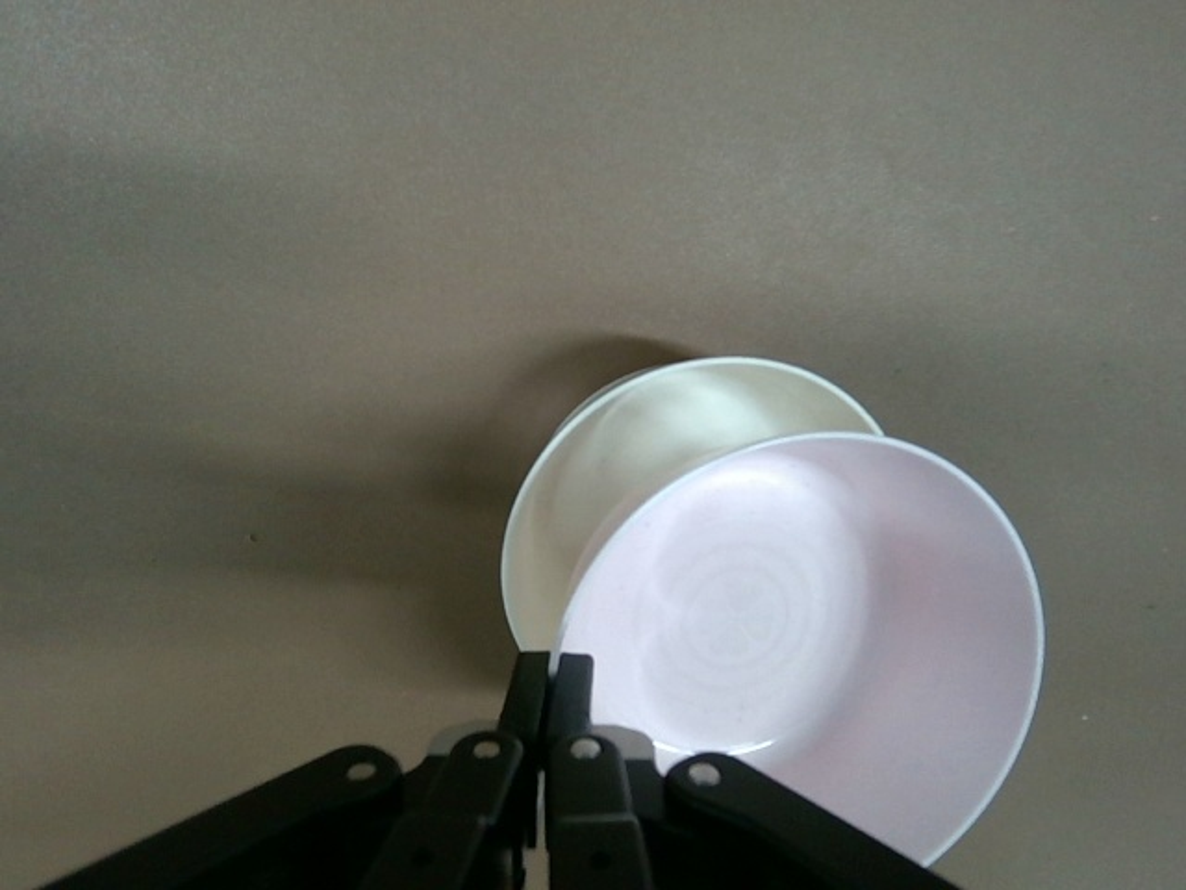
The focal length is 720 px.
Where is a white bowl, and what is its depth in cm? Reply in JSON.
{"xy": [818, 610], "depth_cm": 18.0}
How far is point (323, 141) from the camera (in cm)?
19.1
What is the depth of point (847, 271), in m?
0.22
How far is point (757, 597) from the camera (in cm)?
18.1
